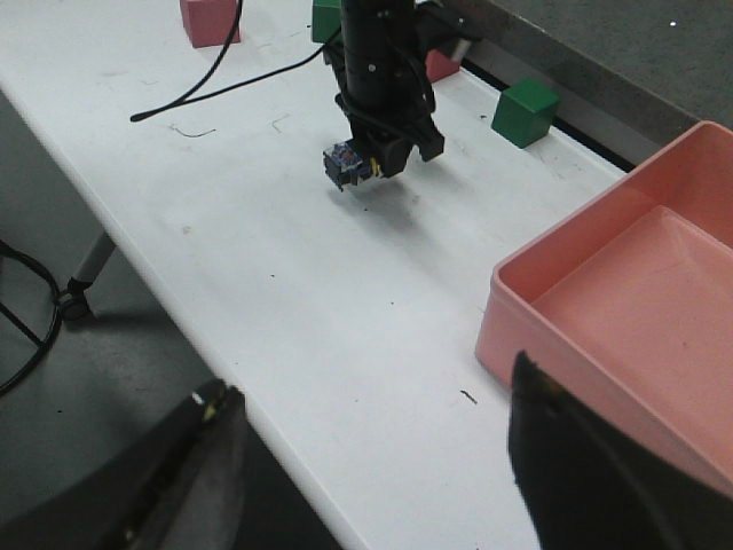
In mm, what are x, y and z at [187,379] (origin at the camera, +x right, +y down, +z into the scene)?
(-377, 253, 1215)

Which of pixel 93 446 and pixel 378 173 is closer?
pixel 378 173

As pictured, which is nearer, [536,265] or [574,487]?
[574,487]

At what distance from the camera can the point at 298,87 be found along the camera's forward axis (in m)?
0.680

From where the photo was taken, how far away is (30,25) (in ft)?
2.307

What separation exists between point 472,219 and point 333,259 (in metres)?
0.152

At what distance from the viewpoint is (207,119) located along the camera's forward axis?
62.4 centimetres

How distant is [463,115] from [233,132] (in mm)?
271

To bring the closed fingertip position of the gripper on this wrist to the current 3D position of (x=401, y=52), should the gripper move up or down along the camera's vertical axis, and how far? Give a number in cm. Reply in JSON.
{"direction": "up", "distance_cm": 19.1}

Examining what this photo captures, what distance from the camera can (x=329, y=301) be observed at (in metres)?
0.487

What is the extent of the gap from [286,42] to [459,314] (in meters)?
0.454

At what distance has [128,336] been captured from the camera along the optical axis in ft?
4.164

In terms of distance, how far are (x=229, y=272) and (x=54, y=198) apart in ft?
4.033

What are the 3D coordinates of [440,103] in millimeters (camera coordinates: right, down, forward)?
(94, -192, 687)

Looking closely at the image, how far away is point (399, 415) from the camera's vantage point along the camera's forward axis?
427 millimetres

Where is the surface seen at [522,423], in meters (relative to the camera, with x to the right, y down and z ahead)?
(0.030, 0.030, 0.106)

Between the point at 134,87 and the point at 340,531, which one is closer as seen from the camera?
the point at 340,531

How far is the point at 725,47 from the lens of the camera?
639 millimetres

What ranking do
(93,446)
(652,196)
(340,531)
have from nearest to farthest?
(340,531), (652,196), (93,446)

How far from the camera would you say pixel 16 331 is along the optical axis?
4.097ft

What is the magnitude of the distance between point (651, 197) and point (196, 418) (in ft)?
1.850

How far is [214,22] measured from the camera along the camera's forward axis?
692mm

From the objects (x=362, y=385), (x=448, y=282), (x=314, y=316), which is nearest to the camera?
(x=362, y=385)

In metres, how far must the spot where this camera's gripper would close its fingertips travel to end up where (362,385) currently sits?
0.329

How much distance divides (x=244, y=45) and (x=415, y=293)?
16.82 inches

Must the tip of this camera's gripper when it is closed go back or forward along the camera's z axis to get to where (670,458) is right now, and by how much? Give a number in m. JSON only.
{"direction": "forward", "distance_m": 0.224}

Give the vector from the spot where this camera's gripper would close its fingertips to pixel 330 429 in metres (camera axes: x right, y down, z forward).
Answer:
(-0.027, 0.091, 0.298)
